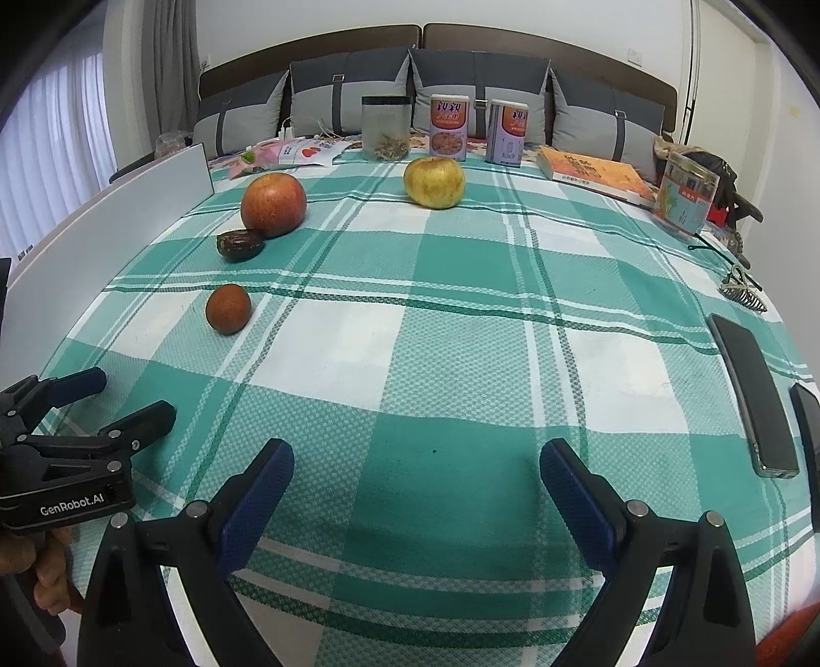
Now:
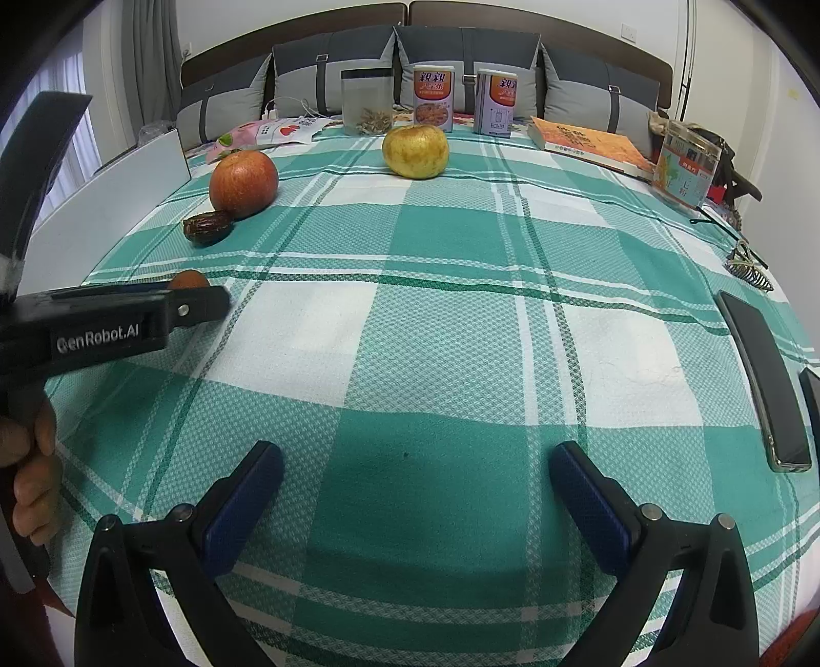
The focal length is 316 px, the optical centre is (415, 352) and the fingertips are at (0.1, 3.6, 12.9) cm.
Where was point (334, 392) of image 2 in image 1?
[370, 398]
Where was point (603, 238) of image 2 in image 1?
[604, 267]
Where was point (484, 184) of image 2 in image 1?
[497, 215]
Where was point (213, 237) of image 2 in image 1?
[246, 253]
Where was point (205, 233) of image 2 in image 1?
[239, 250]
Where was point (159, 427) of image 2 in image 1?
[204, 426]
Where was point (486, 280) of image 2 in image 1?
[499, 306]
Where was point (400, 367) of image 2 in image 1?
[427, 380]
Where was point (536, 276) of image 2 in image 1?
[543, 303]
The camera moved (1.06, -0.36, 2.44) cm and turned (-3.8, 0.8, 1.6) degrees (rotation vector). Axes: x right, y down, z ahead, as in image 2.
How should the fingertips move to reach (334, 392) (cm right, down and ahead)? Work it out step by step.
Match in image 1: (370, 398)
Lens distortion: small
With the camera's turn undone = (370, 398) rotated by (3.8, -0.8, -1.6) degrees = (367, 378)
Parallax in x = 367 - 334 = 33 px
Pixels from centre = 367 - 415 = -48 px
Depth = (focal length × move right - pixels from centre × move ahead) / parallax = (316 × 1.06 - (-48) × 2.44) / 33 = (334.96 - (-117.12)) / 33 = 452.08 / 33 = 13.7 cm
Right of the camera = (x - centre x) × depth / focal length = (334 - 415) × 13.7 / 316 = -3.5 cm
Down from the camera = (y - centre y) × depth / focal length = (392 - 352) × 13.7 / 316 = 1.7 cm
Offset = (right, down, depth) - fingertips = (-3.5, 1.7, 13.7) - (0.1, 3.6, 12.9) = (-3.6, -1.9, 0.8) cm
Would closing now pinch that exact spot? maybe
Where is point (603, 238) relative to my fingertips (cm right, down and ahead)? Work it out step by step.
Match in image 1: (604, 267)
Lens distortion: too large to triangulate
Depth by eye ≈ 21.1 cm
Right of the camera ≈ 15.3 cm
Down from the camera ≈ -9.2 cm
Offset = (right, down, depth) - fingertips = (15.3, -9.2, 21.1) - (0.1, 3.6, 12.9) = (15.2, -12.8, 8.2) cm
Would closing now pinch that exact spot? no
